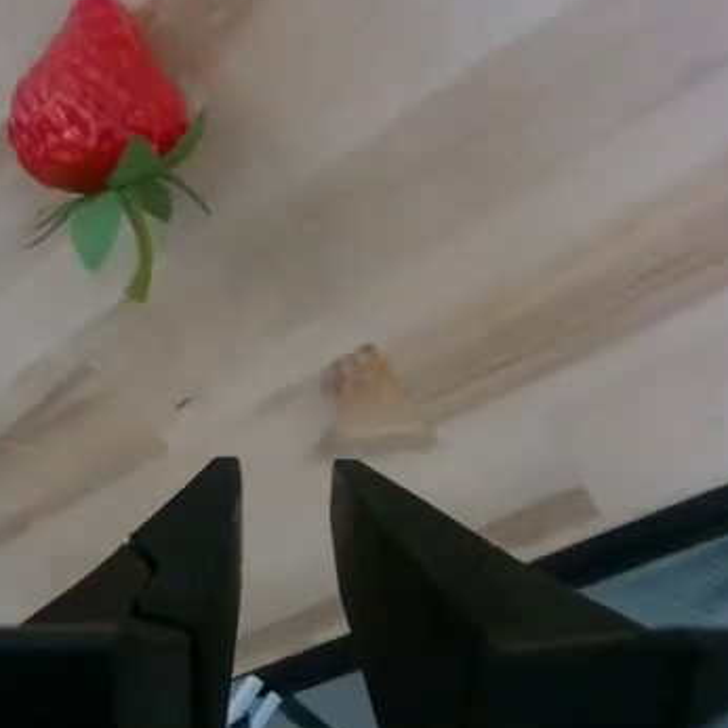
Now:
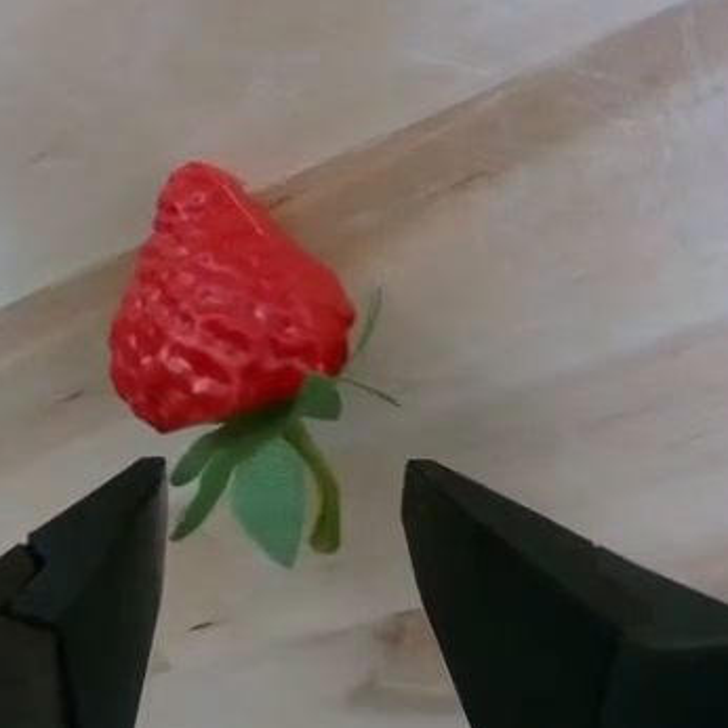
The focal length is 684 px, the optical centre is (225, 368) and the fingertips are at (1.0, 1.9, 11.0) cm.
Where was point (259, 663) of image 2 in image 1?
[237, 433]
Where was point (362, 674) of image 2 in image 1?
[321, 426]
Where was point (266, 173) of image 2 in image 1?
out of view
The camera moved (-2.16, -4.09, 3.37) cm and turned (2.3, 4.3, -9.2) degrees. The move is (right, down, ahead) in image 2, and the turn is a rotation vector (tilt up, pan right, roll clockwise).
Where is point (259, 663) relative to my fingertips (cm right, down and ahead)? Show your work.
Same point in image 1: (237, 433)
Lens distortion: small
Without the rotation = (237, 433) rotated by (-2.3, -4.3, 9.2) degrees = (173, 458)
Parallax in y = 458 - 663 = -205 px
Pixels from centre = 458 - 368 = 90 px
Depth = (focal length * move down - pixels from centre * move ahead) / parallax = (684 * (-4.09) - 90 * 3.37) / (-205) = (-2797.56 - 303.3) / (-205) = -3100.86 / (-205) = 15.1 cm
Right of the camera = (x - centre x) * depth / focal length = (259 - 225) * 15.1 / 684 = 0.8 cm
Down from the camera = (y - centre y) * depth / focal length = (663 - 368) * 15.1 / 684 = 6.5 cm
From the fingertips = (right, down, depth) - fingertips = (0.8, 6.5, 15.1) - (1.0, 1.9, 11.0) = (-0.2, 4.6, 4.1) cm
Would closing now pinch that exact spot? no
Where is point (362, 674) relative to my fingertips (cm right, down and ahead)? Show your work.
Same point in image 1: (321, 426)
Lens distortion: small
Without the rotation = (321, 426) rotated by (-2.3, -4.3, 9.2) degrees = (257, 464)
Parallax in y = 464 - 674 = -210 px
Pixels from centre = 464 - 368 = 96 px
Depth = (focal length * move down - pixels from centre * move ahead) / parallax = (684 * (-4.09) - 96 * 3.37) / (-210) = (-2797.56 - 323.52) / (-210) = -3121.08 / (-210) = 14.9 cm
Right of the camera = (x - centre x) * depth / focal length = (362 - 225) * 14.9 / 684 = 3.0 cm
Down from the camera = (y - centre y) * depth / focal length = (674 - 368) * 14.9 / 684 = 6.7 cm
From the fingertips = (right, down, depth) - fingertips = (3.0, 6.7, 14.9) - (1.0, 1.9, 11.0) = (2.0, 4.8, 3.9) cm
Would closing now pinch that exact spot? no
